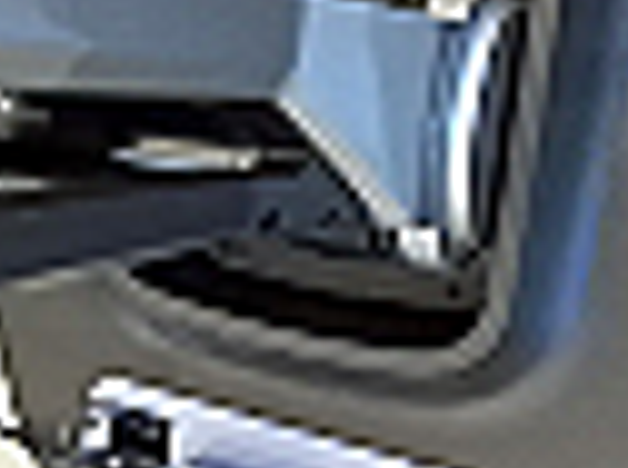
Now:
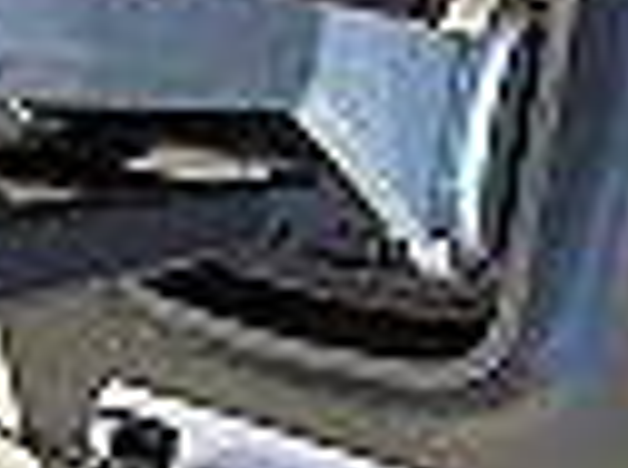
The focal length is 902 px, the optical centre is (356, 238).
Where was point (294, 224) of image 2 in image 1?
[282, 214]
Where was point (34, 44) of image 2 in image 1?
[8, 31]
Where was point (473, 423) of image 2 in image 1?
[465, 410]
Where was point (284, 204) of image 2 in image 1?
[271, 194]
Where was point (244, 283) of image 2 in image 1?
[227, 273]
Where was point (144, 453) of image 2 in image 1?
[139, 444]
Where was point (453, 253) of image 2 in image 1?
[443, 243]
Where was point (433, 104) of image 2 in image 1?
[419, 92]
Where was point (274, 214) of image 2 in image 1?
[261, 203]
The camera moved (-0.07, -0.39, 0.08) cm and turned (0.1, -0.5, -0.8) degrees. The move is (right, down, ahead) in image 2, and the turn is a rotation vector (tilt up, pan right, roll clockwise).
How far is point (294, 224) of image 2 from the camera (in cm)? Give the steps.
In image 1: (282, 214)
Lens distortion: small
Corrected for the turn = (282, 214) rotated by (-0.1, 0.5, 0.8) degrees = (290, 215)
Shift in y = 215 - 224 = -9 px, too small to triangulate
Depth by eye ≈ 28.5 cm
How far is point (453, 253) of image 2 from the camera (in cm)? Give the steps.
In image 1: (443, 243)
Lens distortion: small
Corrected for the turn = (443, 243) rotated by (-0.1, 0.5, 0.8) degrees = (451, 246)
Shift in y = 246 - 253 = -7 px, too small to triangulate
Depth by eye ≈ 32.5 cm
